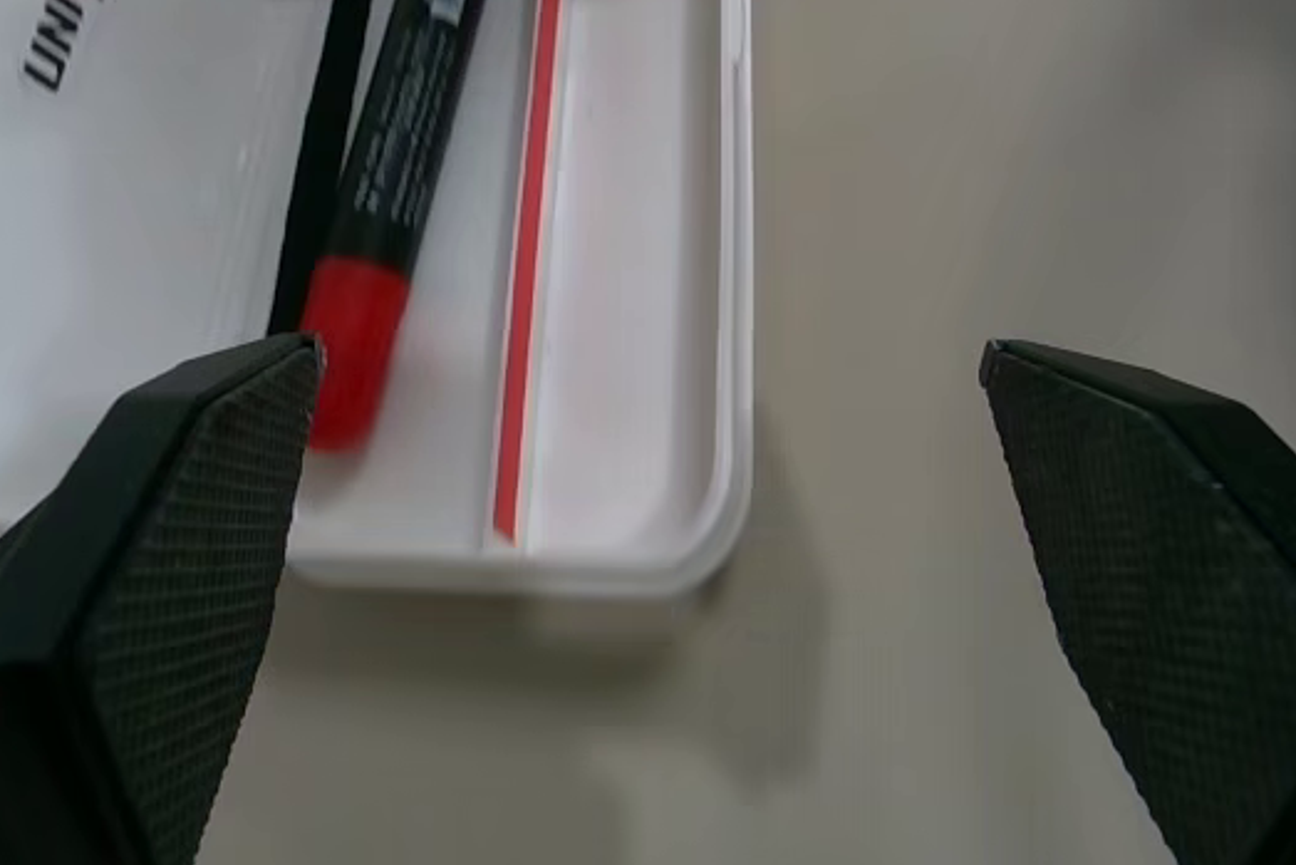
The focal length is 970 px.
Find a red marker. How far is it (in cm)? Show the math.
Pixel: (363, 271)
Edge pixels: (349, 151), (438, 174)
Size in the image = sqrt((438 - 349)**2 + (174 - 151)**2) = 92 px
Physical size ~ 1.5 cm
Distance = focal length * physical size / size in the image = 970 * 1.5 / 92 = 15.8 cm
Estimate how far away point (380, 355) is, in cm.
15.4
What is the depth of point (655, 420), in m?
0.153
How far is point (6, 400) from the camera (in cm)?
13.2
